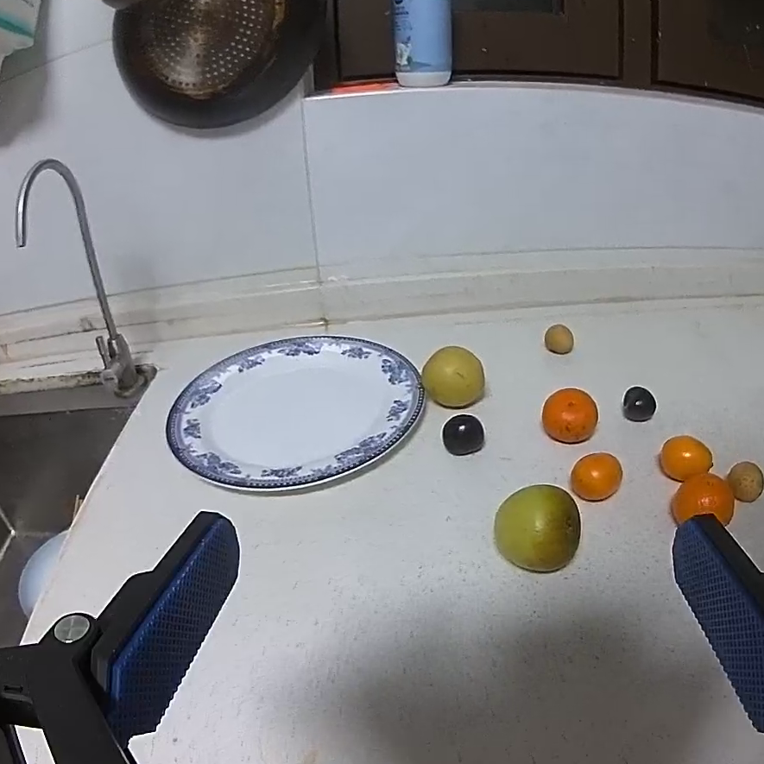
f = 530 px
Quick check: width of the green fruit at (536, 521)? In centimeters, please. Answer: 4.6 centimeters.
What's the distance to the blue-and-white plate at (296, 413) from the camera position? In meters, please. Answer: 0.422 meters.
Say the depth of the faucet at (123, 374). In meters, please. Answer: 0.479 meters.
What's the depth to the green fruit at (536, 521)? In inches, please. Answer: 10.5 inches.
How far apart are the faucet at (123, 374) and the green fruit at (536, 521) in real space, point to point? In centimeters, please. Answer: 45.0 centimeters.
